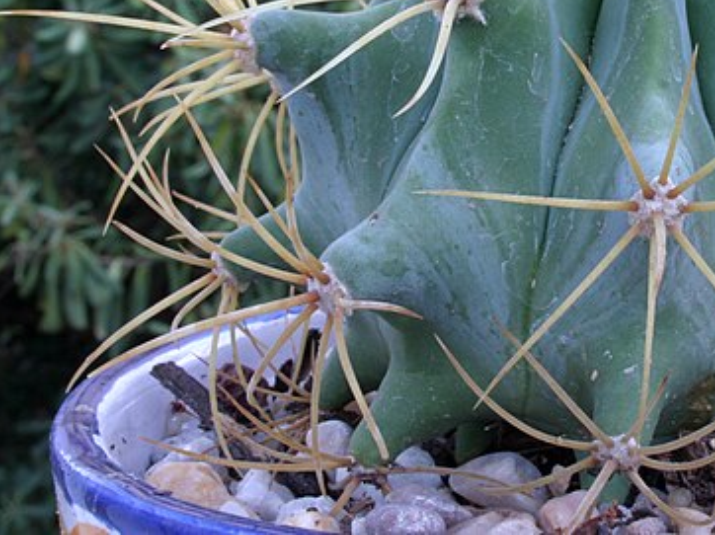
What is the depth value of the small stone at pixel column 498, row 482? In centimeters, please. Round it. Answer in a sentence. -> Seen from the camera, the small stone at pixel column 498, row 482 lies at a depth of 34 centimetres.
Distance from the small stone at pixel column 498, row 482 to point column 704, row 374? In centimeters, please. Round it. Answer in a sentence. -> The distance from point column 704, row 374 to the small stone at pixel column 498, row 482 is 4 centimetres.
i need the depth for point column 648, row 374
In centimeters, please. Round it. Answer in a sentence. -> The estimated depth of point column 648, row 374 from the camera is 32 centimetres.
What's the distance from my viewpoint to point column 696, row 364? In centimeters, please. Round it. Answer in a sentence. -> In this image, the depth of point column 696, row 364 is roughly 33 centimetres.
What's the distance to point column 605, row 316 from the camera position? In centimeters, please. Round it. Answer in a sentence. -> Measured from the camera, point column 605, row 316 is 33 centimetres away.
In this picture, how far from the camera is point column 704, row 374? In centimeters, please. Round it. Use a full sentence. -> The distance between the camera and point column 704, row 374 comes out to 34 centimetres.
